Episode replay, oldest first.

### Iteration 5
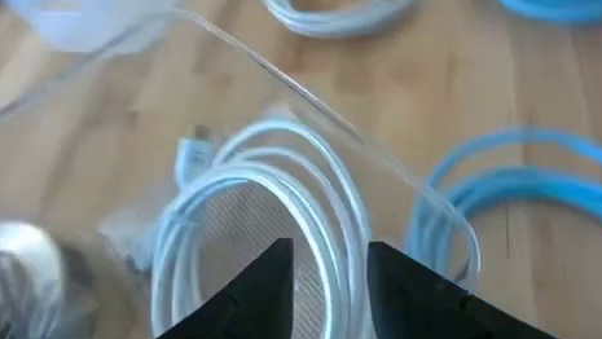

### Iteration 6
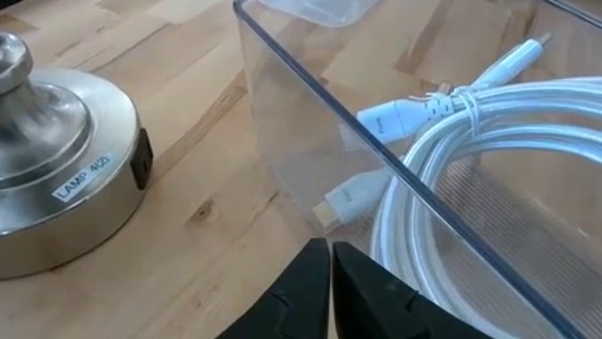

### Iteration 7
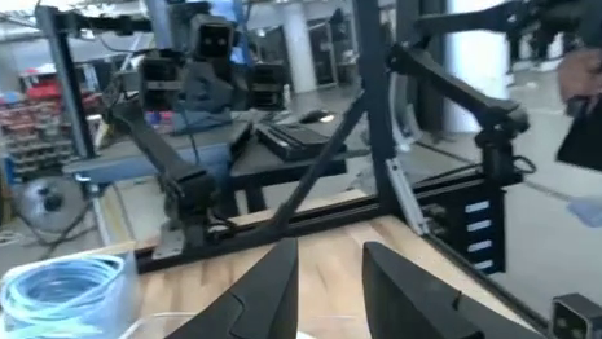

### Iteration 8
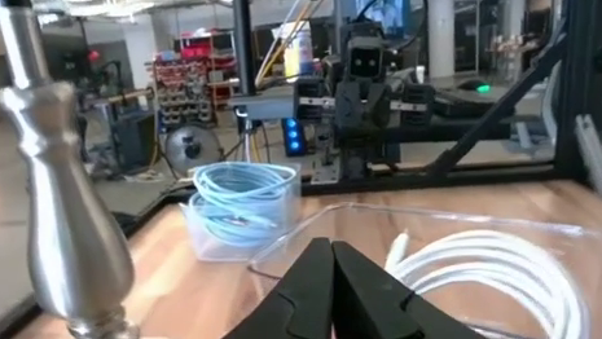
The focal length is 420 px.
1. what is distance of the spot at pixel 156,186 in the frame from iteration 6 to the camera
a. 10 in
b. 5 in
a
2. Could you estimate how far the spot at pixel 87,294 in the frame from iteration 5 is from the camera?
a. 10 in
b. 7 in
a
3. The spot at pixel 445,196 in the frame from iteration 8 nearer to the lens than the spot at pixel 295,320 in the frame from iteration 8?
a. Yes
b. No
b
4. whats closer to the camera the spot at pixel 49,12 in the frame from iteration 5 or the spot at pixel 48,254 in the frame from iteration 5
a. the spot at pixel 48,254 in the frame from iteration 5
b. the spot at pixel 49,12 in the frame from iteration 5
a
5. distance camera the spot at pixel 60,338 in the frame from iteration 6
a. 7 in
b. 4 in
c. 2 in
a
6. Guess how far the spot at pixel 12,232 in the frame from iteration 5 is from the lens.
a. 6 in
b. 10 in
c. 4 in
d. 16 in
b
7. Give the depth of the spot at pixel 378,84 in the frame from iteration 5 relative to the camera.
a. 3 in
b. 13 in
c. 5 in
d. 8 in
b
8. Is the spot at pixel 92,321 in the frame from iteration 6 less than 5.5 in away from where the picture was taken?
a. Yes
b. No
b
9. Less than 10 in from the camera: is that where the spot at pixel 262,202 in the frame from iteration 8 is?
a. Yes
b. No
b
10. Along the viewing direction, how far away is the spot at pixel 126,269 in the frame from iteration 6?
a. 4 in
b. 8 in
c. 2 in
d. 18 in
b
